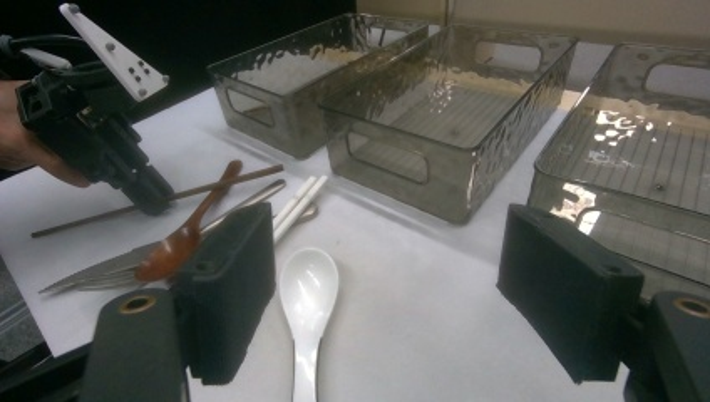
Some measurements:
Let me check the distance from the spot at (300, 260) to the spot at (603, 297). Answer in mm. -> Straight line: 220mm.
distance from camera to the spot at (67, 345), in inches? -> That's 10.1in.
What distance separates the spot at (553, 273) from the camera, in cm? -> Roughly 8.0cm.
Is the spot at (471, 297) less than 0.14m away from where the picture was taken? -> no
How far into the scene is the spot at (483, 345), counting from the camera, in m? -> The depth is 0.226m.
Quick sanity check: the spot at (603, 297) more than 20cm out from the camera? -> no
